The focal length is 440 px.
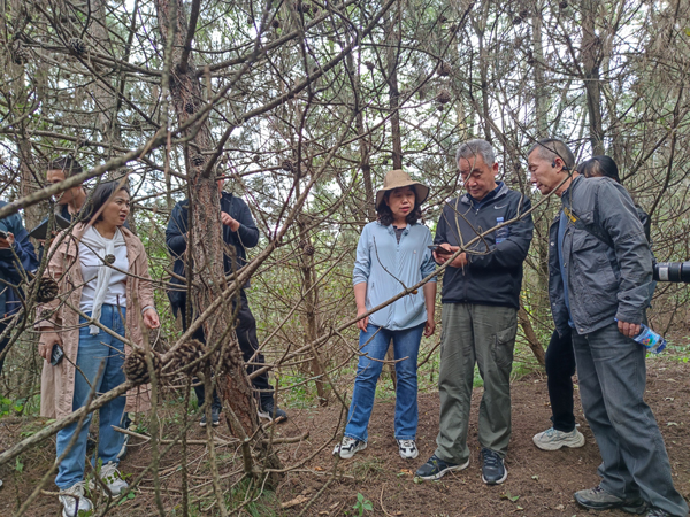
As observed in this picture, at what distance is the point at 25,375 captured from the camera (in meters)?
4.73

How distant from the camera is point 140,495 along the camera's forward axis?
2.84 meters

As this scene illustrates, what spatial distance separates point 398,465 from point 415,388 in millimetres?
528

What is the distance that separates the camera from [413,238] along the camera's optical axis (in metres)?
3.44

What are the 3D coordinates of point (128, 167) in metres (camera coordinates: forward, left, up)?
(2.48, 1.21, 0.51)

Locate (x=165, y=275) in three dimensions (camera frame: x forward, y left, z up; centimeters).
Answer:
(484, 196, -18)

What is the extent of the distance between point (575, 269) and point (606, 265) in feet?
0.58

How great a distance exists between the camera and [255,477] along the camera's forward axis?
2.21 metres

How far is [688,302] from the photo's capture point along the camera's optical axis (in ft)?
16.6

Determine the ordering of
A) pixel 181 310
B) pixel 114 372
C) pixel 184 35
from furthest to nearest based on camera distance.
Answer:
pixel 181 310, pixel 114 372, pixel 184 35

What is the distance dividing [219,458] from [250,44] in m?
2.59

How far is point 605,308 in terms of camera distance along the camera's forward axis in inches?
97.3

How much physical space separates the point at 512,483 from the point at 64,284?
3.15 m

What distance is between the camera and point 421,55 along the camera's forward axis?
433 cm

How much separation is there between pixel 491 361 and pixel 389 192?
4.81ft

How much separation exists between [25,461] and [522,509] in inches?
140

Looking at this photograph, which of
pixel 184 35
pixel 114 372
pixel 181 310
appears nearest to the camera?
pixel 184 35

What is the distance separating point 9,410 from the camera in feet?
14.0

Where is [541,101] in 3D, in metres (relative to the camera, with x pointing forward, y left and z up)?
(4.53, -2.00, 1.60)

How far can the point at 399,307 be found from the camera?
3.26 m

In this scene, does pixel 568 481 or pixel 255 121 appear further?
pixel 255 121

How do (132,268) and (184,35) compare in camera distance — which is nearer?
(184,35)
